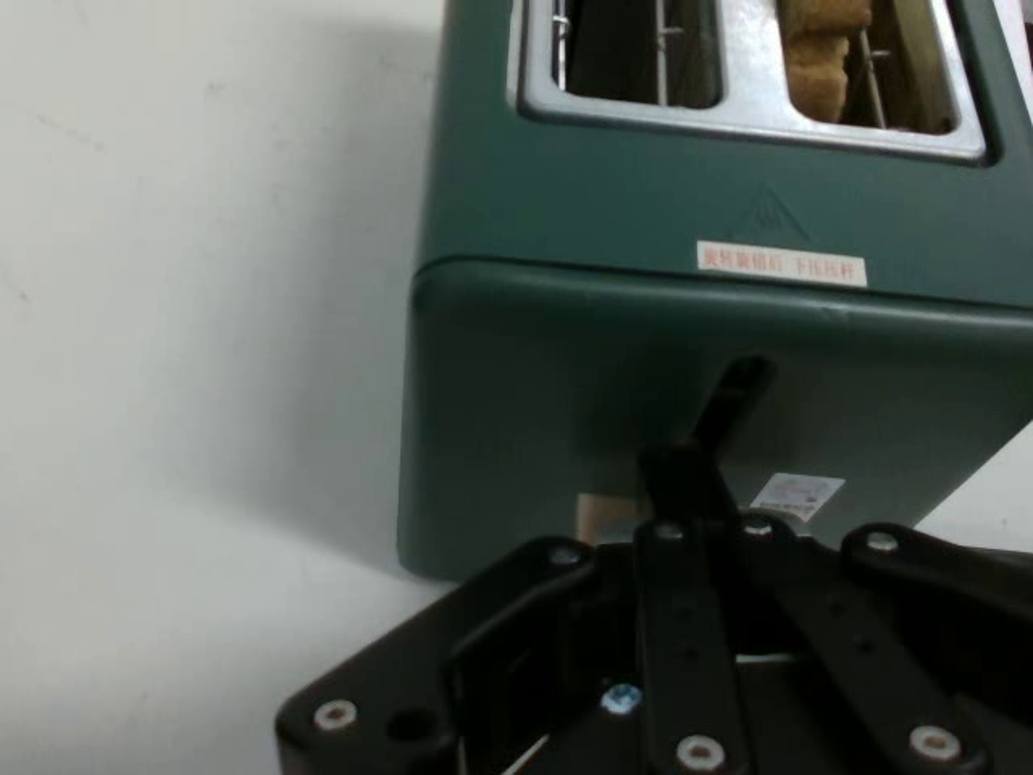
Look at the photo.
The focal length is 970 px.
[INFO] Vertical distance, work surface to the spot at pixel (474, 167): 6.4 in.
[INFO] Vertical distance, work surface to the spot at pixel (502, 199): 6.4 in.
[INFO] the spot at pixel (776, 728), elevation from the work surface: 7.5 in.
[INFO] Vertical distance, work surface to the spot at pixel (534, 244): 6.4 in.
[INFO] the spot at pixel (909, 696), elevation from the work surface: 7.8 in.
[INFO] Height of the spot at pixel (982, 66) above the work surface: 6.3 in.
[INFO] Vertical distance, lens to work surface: 11.7 in.
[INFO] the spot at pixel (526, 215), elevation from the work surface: 6.4 in.
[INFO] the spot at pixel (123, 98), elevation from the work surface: 0.0 in.
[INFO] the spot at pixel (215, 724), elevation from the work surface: 0.0 in.
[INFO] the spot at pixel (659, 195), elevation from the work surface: 6.4 in.
